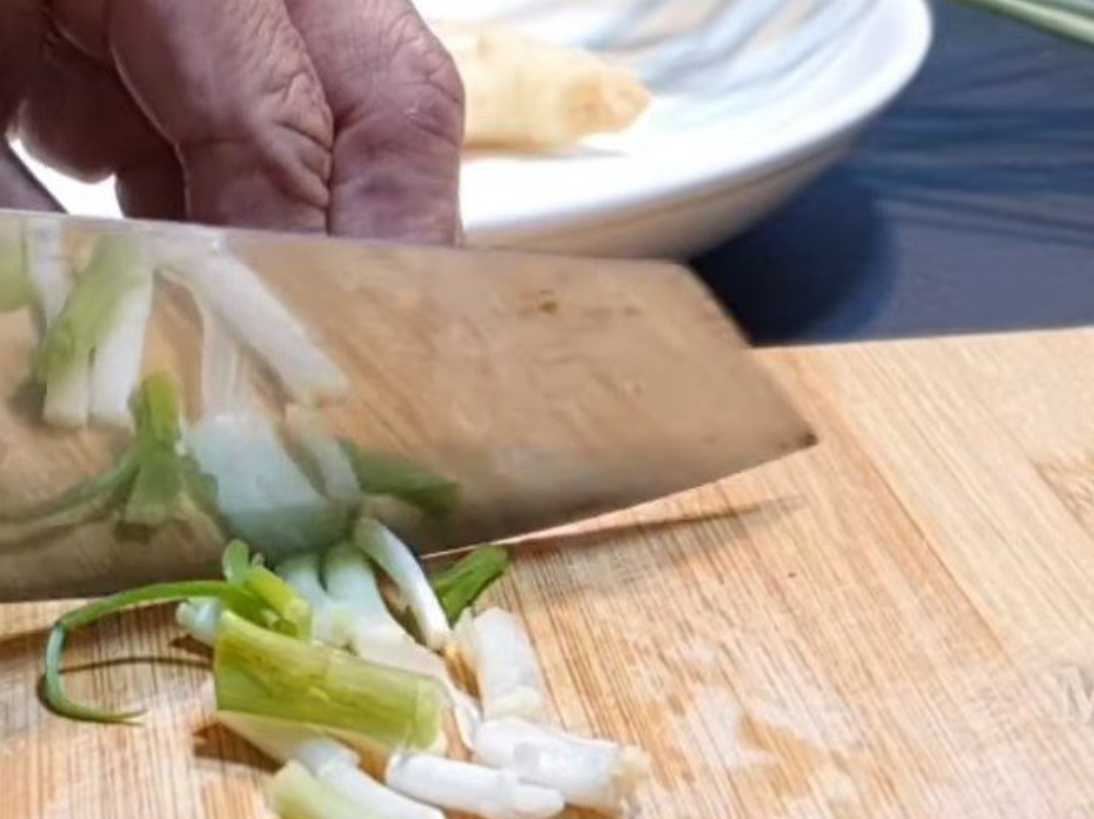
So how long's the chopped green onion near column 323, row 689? 3.6 centimetres
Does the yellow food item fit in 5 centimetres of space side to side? Yes
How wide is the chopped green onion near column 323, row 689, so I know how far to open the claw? 1.2 centimetres
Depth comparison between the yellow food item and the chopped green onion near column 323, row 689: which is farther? The yellow food item
